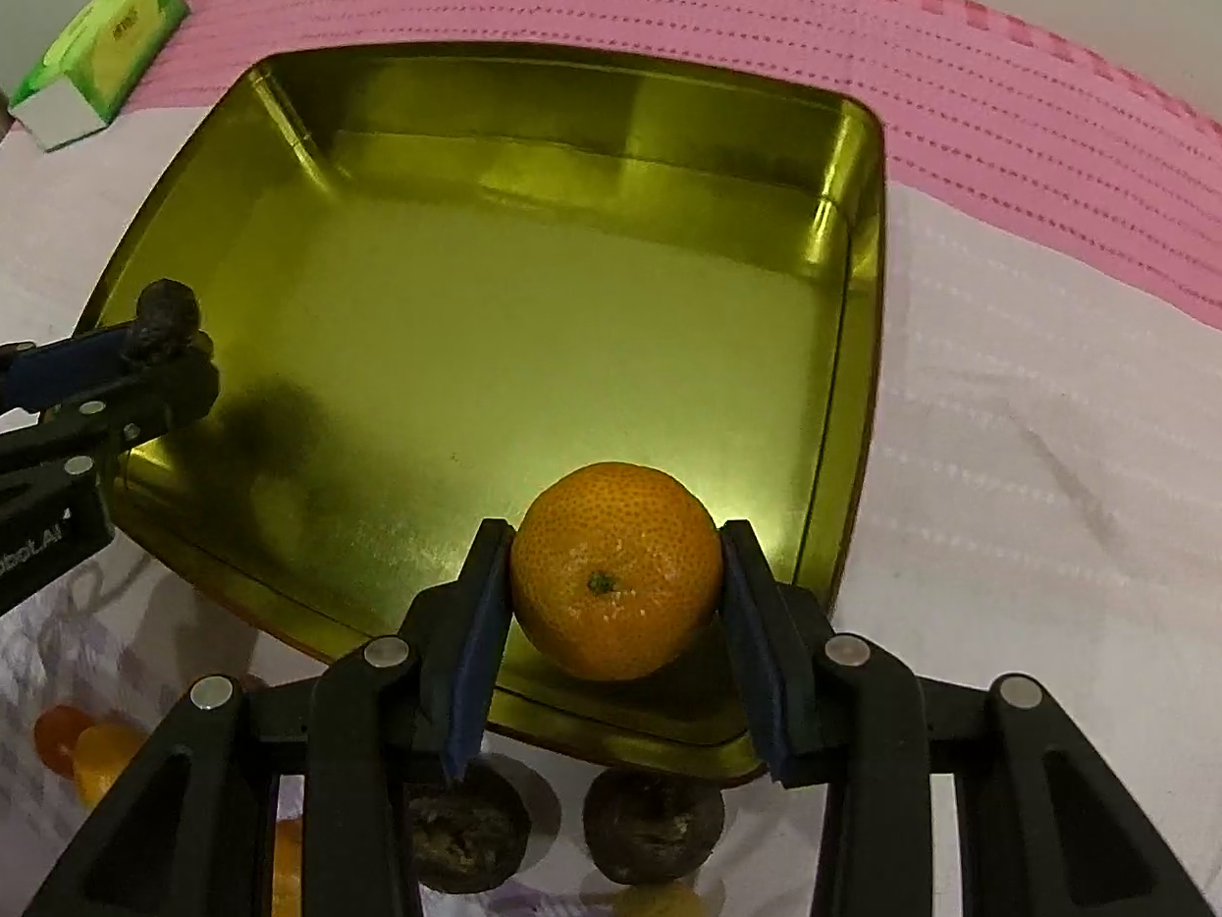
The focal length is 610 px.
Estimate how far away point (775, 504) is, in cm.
15.8
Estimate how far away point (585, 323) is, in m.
0.184
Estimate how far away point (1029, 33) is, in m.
0.223
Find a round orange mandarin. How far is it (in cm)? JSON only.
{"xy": [614, 568], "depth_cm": 9.6}
